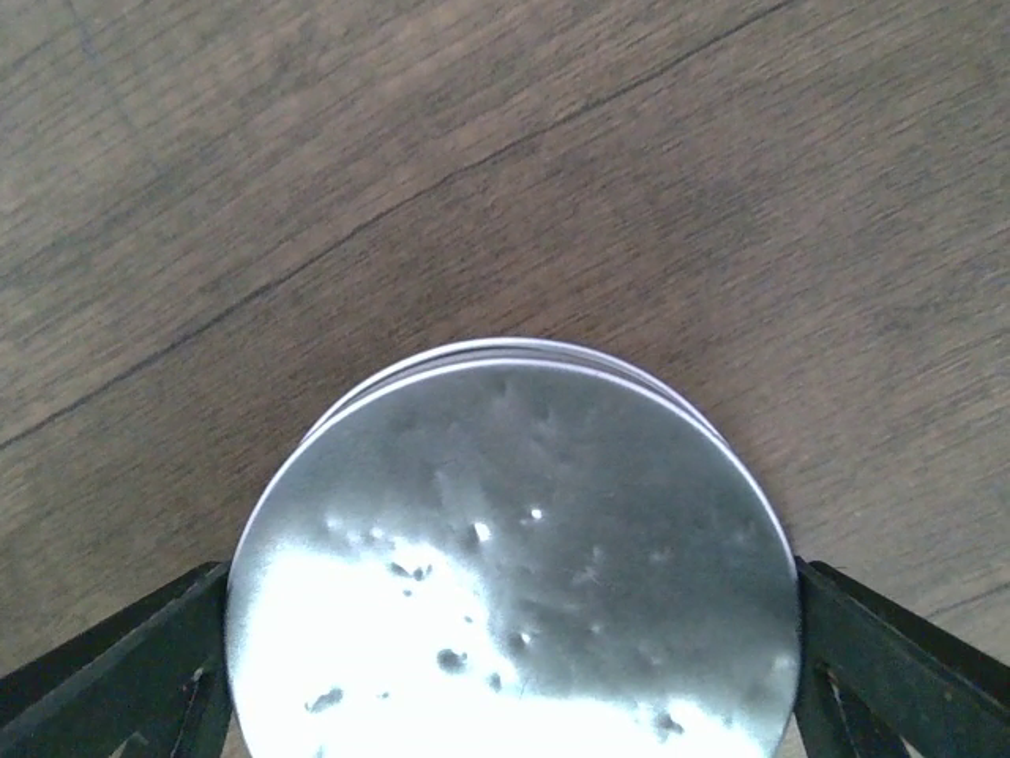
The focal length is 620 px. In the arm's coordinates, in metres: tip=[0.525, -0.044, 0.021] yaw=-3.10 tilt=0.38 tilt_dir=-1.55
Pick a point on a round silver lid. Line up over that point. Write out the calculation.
Round silver lid: pixel (512, 520)
Where the gripper would land: (512, 601)
Offset right in the picture ≈ 0.000 m
Offset up in the picture ≈ 0.017 m
Picture right, in the arm's axes = (cos(yaw), sin(yaw)) = (cos(-3.10), sin(-3.10)) = (-0.999, -0.042)
Picture up, in the arm's axes = (-sin(yaw), cos(yaw)) = (0.042, -0.999)
Move = offset right × picture right + offset up × picture up = 0.000 × (-0.999, -0.042) + 0.017 × (0.042, -0.999) = (0.001, -0.017) m
Goal = tip + move = (0.525, -0.044) + (0.001, -0.017) = (0.526, -0.061) m
Length of the move = √(0.001² + (-0.017)²) = 0.017 m
Lined up before moving (within 0.02 m)? 0.017 < 0.02, so yes
